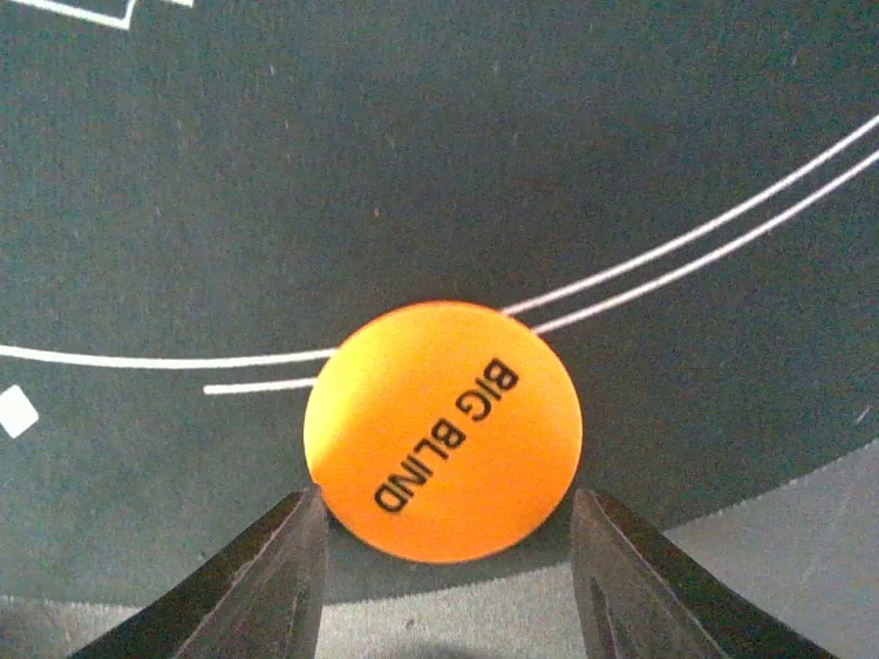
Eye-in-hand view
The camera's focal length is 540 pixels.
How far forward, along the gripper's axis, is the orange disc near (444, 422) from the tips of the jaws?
Roughly 0.5 cm.

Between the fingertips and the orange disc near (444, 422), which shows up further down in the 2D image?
The fingertips.

